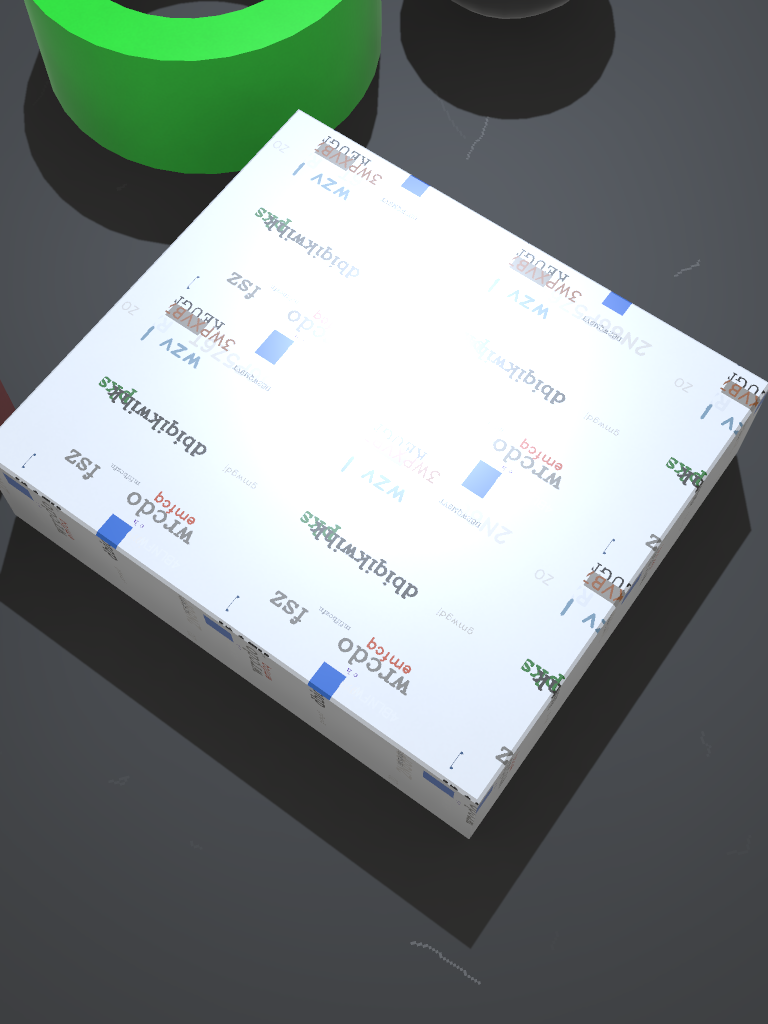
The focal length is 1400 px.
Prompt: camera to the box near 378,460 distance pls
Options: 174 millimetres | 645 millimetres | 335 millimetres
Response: 335 millimetres

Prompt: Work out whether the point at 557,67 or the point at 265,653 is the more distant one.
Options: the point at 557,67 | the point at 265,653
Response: the point at 557,67

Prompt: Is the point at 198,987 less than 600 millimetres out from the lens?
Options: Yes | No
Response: Yes

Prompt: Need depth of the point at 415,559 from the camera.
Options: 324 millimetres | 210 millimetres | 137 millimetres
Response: 324 millimetres

